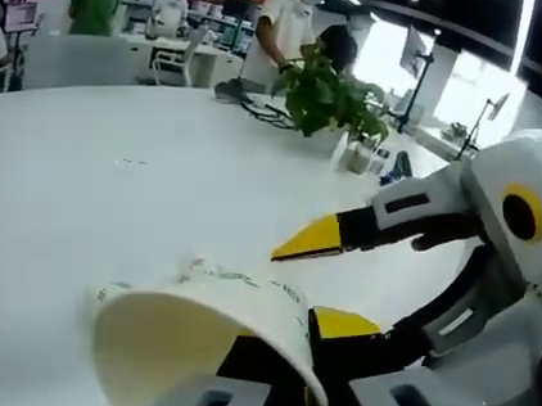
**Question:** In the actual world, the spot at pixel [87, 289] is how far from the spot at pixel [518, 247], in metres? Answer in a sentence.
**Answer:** The estimated distance from the spot at pixel [518, 247] to the spot at pixel [87, 289] is 0.345 metres.

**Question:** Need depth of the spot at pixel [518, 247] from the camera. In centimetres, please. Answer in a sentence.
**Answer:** In this image, the depth of the spot at pixel [518, 247] is roughly 9.0 centimetres.

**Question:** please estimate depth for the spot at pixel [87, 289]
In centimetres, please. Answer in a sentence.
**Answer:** Looking through the camera, the spot at pixel [87, 289] is about 22.4 centimetres away.

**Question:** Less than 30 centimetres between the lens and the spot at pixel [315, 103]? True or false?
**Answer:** False

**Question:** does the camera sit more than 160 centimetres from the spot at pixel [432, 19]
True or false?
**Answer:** True

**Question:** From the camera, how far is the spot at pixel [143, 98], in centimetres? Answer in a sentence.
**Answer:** Measured from the camera, the spot at pixel [143, 98] is 82.8 centimetres away.

